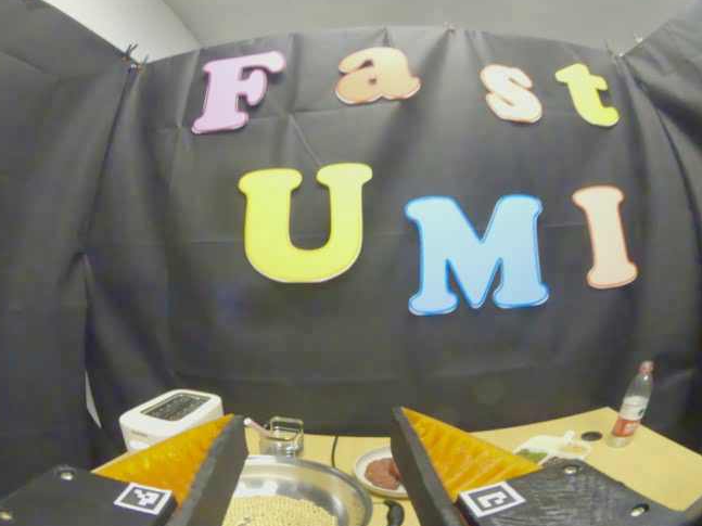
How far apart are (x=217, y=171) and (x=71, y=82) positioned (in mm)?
726

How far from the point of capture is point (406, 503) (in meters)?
0.486

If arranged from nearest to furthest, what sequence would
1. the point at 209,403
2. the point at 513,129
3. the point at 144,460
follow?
the point at 144,460, the point at 209,403, the point at 513,129

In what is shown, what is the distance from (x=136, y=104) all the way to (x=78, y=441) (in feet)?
4.212

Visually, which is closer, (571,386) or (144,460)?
(144,460)

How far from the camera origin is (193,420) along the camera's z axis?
532 mm

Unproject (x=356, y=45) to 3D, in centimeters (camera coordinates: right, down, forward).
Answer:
(3.6, -84.5, 97.4)

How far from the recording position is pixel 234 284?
872 mm

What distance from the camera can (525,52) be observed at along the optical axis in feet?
3.021

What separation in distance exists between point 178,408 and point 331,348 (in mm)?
412

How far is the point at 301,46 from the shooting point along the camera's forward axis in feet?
3.246

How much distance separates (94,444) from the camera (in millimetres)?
677

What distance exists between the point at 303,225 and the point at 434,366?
53.2 cm

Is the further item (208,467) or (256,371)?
(256,371)

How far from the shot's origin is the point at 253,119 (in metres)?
0.930

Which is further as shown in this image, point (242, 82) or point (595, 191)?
point (242, 82)

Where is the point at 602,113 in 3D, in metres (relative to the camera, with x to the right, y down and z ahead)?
(0.903, -0.569, 0.871)

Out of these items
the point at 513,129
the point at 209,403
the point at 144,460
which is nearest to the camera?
the point at 144,460

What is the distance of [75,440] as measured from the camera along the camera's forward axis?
2.013 feet

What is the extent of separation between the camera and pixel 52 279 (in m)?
0.692

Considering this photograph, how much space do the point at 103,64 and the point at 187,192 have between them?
81.4 cm

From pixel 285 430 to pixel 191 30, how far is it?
3174 millimetres

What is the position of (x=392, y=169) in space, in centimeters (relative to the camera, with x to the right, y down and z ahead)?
(11.2, -27.9, 88.5)
